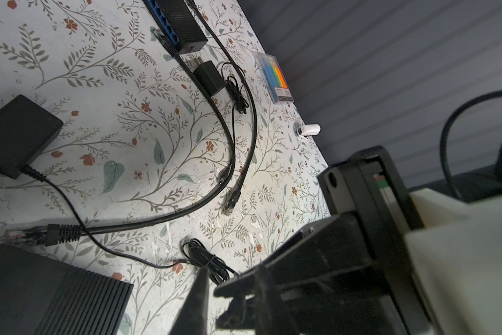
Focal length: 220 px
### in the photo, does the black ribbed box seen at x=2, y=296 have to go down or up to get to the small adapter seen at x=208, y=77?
up

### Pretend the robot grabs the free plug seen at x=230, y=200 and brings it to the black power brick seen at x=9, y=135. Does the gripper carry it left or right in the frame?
left

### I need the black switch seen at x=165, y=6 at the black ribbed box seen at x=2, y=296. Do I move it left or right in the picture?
left

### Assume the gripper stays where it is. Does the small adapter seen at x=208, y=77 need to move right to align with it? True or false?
true

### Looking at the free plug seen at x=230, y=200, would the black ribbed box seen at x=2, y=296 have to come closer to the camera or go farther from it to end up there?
farther

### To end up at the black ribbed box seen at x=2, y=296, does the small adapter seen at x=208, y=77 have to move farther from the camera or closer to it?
closer

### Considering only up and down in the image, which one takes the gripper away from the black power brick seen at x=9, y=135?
down

